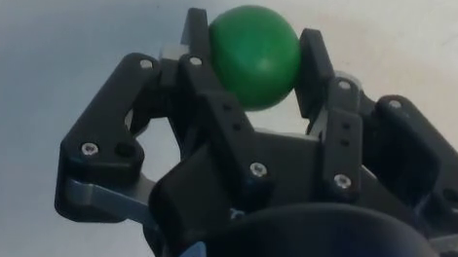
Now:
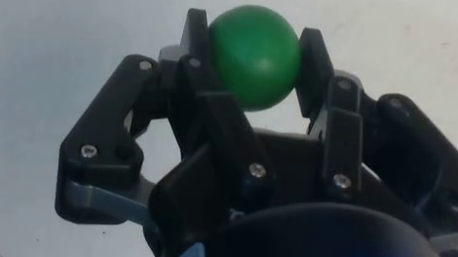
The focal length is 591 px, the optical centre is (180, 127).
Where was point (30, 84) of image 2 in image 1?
[29, 97]
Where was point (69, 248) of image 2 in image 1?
out of view
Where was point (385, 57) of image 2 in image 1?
out of view
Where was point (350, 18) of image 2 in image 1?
out of view
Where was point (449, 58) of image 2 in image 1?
out of view
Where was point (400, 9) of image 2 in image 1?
out of view
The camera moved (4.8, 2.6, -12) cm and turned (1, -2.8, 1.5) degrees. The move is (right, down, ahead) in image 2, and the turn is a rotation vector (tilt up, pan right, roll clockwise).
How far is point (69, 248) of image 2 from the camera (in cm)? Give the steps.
Match in image 1: out of view, so can't triangulate
Depth ≈ 61.1 cm
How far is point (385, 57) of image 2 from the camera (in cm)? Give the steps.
Match in image 1: out of view, so can't triangulate
Depth ≈ 45.8 cm
